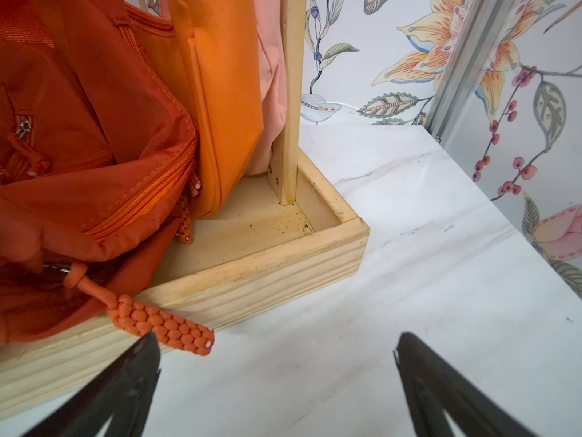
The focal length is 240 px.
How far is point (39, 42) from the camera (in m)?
0.196
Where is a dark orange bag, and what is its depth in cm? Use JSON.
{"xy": [87, 158], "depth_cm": 21.7}
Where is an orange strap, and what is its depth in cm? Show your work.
Pixel: (136, 317)
Edges: (65, 277), (209, 352)
Size in the image = sqrt((209 - 65)^2 + (352 - 277)^2) = 162 px
True size ≈ 7.9 cm
Distance from the camera = focal length * true size / size in the image = 240 * 7.9 / 162 = 11.7 cm
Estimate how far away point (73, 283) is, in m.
0.112
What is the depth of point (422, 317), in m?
0.187
